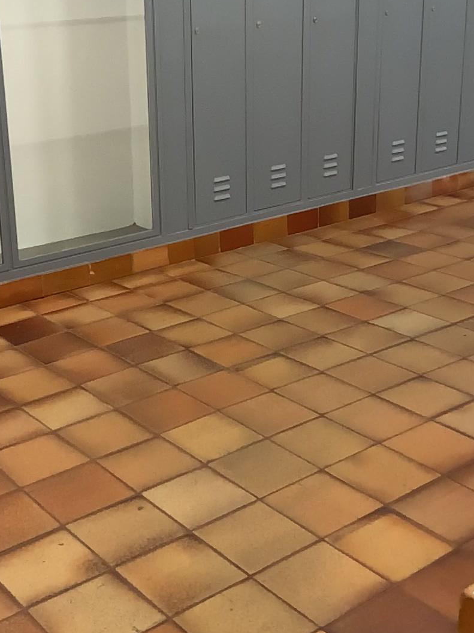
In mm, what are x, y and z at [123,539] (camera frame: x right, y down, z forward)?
(-305, 596, 2605)

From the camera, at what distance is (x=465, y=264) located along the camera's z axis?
15.3 feet

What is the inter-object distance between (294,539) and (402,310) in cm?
176

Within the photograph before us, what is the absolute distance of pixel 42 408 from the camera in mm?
3310

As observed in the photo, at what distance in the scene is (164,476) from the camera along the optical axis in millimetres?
2909

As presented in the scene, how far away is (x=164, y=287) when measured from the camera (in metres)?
4.45

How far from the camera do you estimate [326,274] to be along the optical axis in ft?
15.1

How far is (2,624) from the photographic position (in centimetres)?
228

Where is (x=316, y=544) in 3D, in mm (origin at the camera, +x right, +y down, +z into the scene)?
(208, 596, 2591)

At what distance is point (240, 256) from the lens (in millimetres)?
4877

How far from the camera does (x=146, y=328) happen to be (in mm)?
3989

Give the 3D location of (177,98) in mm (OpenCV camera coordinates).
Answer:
(-292, -1077, 4657)

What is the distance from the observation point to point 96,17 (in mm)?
4678
